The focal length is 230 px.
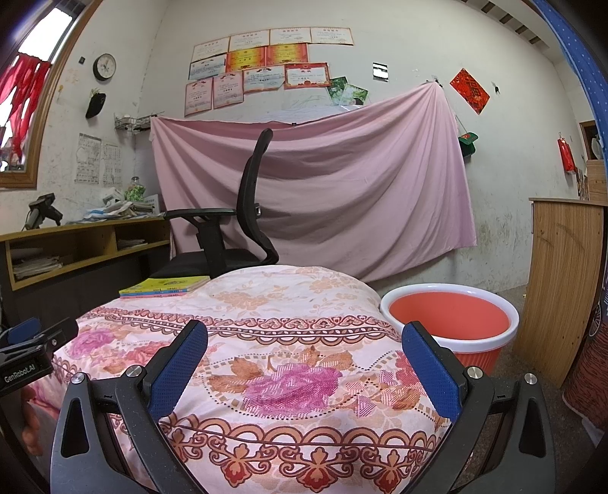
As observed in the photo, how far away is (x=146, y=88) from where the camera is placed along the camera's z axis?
1122mm

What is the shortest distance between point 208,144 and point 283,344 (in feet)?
4.12

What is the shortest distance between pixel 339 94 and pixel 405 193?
2.355ft

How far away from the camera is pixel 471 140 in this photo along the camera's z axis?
3.547ft

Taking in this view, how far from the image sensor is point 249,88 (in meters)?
1.16

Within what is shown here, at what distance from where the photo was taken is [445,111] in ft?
3.63

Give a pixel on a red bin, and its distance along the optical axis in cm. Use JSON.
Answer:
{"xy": [450, 323], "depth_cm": 44.1}

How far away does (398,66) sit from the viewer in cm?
111.5

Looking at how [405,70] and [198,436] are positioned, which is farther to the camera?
[405,70]

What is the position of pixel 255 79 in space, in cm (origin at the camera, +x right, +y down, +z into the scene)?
(-28.7, -109.5, 115.0)

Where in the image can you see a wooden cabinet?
(562, 274)

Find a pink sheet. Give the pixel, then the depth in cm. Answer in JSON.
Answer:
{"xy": [342, 182], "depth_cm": 120.9}

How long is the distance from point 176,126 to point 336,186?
3.367ft

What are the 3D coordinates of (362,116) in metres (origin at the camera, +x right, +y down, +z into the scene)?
(0.350, -0.788, 1.151)

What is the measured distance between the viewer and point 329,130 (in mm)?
1166

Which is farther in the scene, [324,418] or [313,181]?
[313,181]

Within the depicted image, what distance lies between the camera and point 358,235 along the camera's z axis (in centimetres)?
125.2

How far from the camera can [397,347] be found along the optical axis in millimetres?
214

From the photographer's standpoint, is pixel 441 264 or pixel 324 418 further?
pixel 441 264

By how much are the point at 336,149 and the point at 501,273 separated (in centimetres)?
156.1
